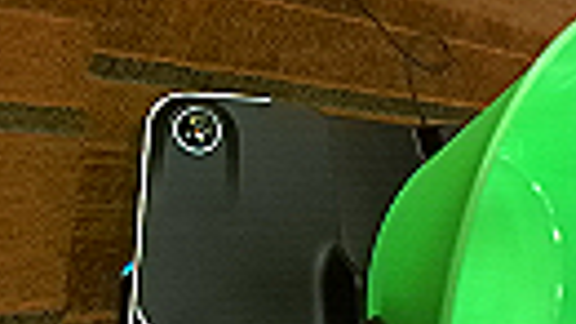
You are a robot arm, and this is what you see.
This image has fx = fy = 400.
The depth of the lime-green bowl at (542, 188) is 16.8 centimetres.
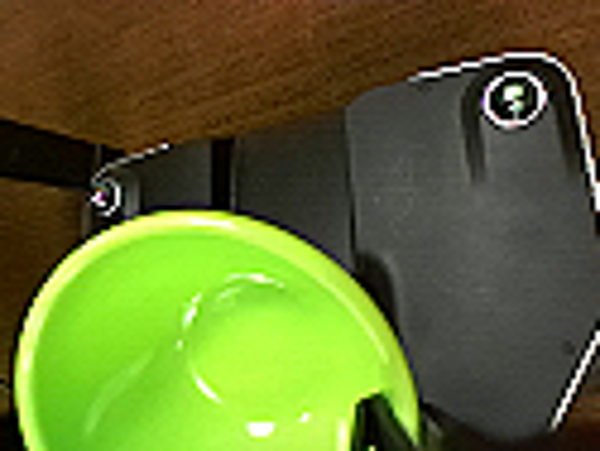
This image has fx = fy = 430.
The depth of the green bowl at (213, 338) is 17.0 centimetres.
